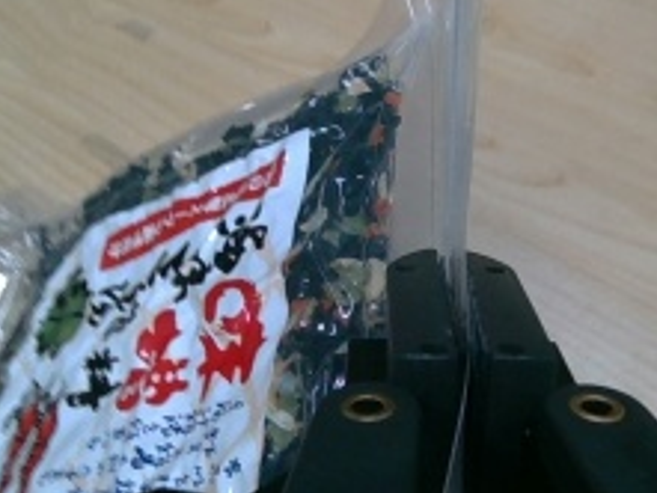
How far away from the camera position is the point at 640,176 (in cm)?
24.2

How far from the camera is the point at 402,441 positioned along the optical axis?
67 mm

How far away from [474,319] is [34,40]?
1.107 ft

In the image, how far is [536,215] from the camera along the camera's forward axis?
0.793 ft

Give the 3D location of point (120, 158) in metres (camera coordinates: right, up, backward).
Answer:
(-0.091, 0.038, -0.298)

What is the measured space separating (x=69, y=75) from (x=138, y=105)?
0.047m

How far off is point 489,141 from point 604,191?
0.169 ft

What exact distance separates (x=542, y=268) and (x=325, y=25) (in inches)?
6.58

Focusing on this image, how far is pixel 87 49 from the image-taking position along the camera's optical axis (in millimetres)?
344

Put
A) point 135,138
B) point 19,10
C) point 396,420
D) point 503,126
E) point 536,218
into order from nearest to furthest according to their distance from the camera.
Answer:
point 396,420
point 536,218
point 503,126
point 135,138
point 19,10

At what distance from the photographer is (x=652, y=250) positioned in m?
0.224

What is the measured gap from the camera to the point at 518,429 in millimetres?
79

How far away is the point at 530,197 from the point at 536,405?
0.593 ft

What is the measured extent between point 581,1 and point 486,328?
266mm

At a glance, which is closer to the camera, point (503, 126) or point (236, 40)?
point (503, 126)

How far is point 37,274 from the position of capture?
0.269 metres

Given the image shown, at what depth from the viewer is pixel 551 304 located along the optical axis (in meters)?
0.221

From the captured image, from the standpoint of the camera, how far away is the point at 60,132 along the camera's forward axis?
315mm

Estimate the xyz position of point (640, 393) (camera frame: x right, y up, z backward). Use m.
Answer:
(0.101, -0.048, -0.198)

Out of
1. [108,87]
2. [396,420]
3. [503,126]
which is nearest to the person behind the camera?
[396,420]

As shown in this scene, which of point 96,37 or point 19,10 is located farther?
point 19,10

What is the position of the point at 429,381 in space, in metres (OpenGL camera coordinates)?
(0.013, -0.017, -0.081)

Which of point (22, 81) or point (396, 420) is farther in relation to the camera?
point (22, 81)
